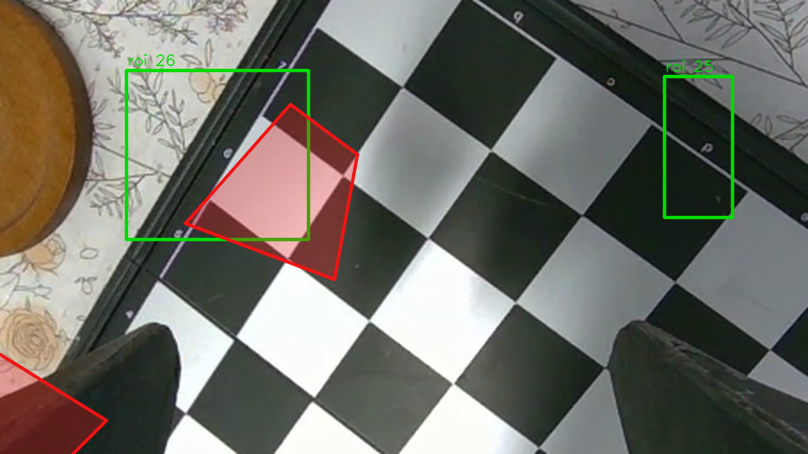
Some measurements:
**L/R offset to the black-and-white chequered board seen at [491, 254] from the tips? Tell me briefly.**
About 0.031 m right.

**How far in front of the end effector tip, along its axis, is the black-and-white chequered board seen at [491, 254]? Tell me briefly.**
Estimated 0.078 m.

